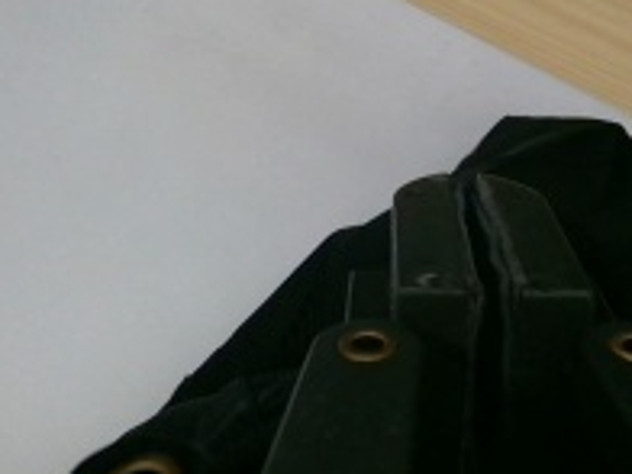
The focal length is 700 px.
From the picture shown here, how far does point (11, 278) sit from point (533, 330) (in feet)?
0.647

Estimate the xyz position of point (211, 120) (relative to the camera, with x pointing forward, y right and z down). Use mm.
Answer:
(250, -36, -41)

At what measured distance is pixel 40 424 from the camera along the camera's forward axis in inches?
8.16

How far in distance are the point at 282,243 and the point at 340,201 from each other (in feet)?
0.075

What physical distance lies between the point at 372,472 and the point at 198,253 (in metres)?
0.176

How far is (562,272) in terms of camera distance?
77mm

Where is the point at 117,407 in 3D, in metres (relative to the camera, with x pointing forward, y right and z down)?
(0.205, -0.054, 0.047)

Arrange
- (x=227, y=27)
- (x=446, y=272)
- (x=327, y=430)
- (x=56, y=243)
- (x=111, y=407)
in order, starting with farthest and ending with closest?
(x=227, y=27) > (x=56, y=243) > (x=111, y=407) > (x=446, y=272) > (x=327, y=430)

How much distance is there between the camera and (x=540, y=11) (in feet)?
0.907

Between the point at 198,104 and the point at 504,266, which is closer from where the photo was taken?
the point at 504,266

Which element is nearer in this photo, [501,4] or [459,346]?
[459,346]

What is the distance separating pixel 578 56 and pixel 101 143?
18.2 cm

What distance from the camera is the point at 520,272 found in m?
0.077

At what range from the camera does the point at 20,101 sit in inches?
10.63

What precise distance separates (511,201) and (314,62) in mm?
173

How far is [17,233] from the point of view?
241 millimetres

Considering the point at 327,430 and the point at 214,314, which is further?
the point at 214,314

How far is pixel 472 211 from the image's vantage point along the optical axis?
101mm

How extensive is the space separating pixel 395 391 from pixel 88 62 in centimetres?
24.5

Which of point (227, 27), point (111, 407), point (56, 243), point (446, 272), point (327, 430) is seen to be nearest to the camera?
point (327, 430)

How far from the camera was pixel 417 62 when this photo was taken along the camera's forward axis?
247 millimetres

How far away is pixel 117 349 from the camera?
214 millimetres

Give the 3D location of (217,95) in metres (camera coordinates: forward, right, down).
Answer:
(0.256, -0.035, -0.052)
